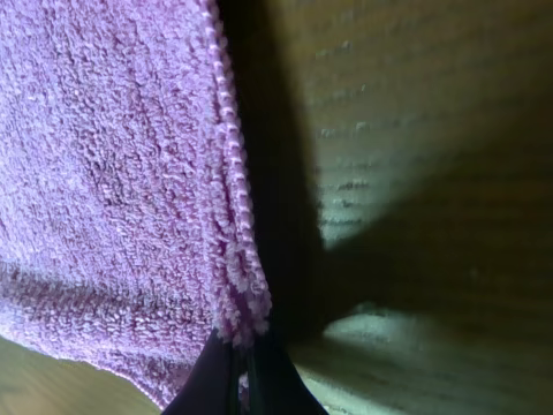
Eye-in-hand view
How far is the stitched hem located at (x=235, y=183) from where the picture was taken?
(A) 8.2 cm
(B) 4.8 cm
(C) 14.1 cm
A
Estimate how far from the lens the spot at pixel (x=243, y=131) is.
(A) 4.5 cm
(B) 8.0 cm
B
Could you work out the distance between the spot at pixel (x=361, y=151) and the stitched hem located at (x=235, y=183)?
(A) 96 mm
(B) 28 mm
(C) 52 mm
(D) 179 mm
B
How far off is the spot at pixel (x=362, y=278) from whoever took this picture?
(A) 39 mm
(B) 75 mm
B
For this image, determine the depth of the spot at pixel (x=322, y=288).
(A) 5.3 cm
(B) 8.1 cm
B
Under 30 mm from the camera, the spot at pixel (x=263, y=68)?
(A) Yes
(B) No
B
